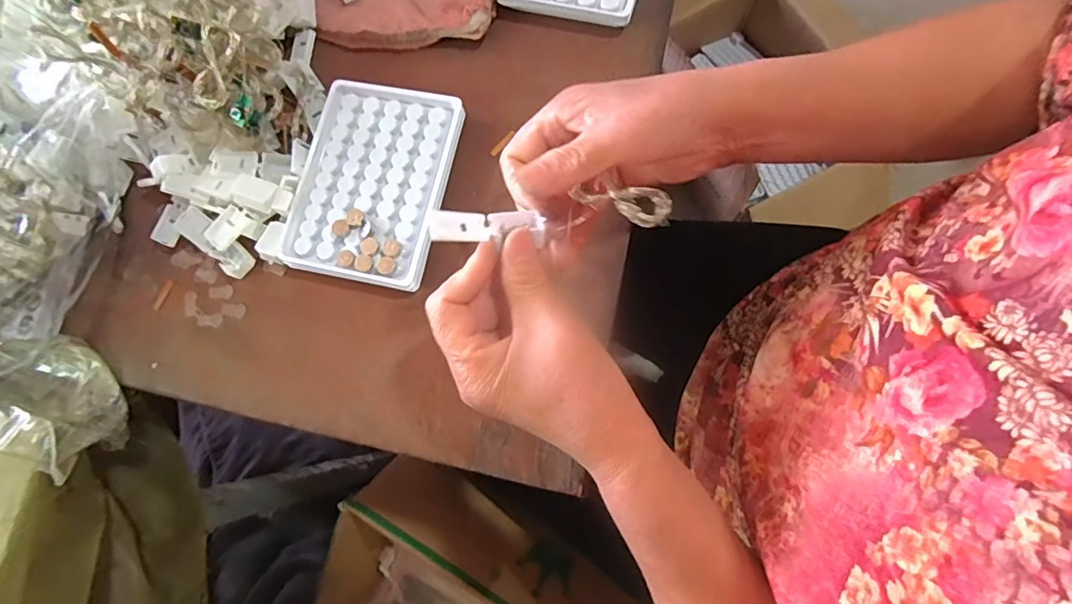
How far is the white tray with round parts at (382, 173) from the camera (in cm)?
34.2
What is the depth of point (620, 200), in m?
0.261
